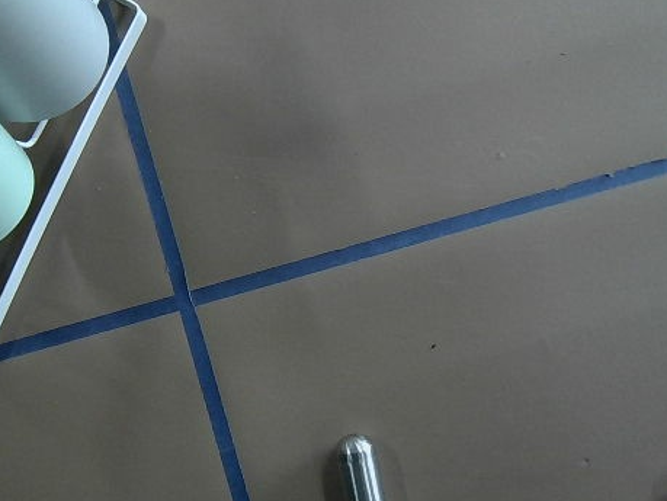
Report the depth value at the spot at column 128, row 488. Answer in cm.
40.0cm.

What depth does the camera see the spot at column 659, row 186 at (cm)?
40.6cm.

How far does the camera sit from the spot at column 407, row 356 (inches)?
15.8in.

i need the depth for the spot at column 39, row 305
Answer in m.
0.403m.

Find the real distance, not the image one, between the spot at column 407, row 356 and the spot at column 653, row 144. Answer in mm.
195mm.

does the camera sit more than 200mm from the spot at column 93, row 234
Yes.

